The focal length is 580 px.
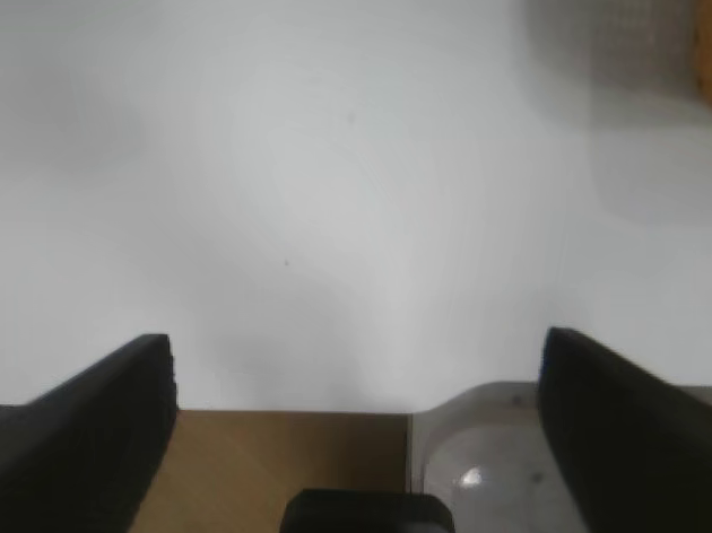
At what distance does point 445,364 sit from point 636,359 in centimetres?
11.4

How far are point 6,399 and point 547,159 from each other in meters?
0.36

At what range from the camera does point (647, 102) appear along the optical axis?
12.64 inches

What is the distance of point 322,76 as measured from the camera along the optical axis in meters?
0.33

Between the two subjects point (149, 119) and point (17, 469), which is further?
point (149, 119)

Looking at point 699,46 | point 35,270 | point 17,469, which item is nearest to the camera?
point 17,469

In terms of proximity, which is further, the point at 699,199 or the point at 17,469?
the point at 699,199

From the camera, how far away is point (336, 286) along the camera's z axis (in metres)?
0.35

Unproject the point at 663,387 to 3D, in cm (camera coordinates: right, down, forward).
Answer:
(4.9, 1.9, 9.4)

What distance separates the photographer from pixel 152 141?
0.34 metres

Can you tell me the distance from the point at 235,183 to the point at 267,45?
0.259 feet

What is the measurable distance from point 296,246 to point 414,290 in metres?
0.07

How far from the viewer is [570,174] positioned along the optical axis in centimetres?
33.0

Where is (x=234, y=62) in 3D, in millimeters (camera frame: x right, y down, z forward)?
(-68, -114, 326)

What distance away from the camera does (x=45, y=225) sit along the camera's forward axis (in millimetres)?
349

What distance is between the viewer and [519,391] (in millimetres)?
355

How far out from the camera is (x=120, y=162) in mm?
339

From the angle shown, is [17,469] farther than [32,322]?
No

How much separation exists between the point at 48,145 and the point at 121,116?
0.05m

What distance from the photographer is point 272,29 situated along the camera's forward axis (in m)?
0.32

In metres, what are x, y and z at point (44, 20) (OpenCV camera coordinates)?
(-0.173, -0.136, 0.325)

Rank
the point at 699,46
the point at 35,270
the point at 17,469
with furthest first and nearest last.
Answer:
the point at 35,270 > the point at 699,46 > the point at 17,469

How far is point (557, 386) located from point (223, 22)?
284 millimetres
